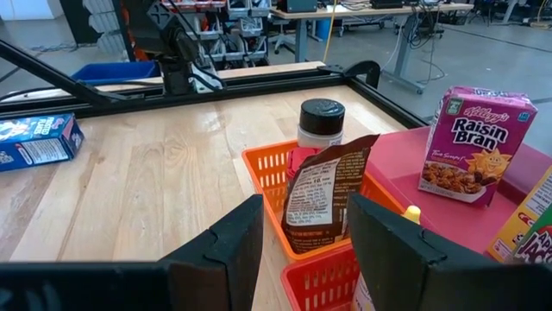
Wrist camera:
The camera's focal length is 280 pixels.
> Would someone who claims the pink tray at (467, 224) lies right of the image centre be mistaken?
No.
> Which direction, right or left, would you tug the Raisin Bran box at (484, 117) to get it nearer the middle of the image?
Left.
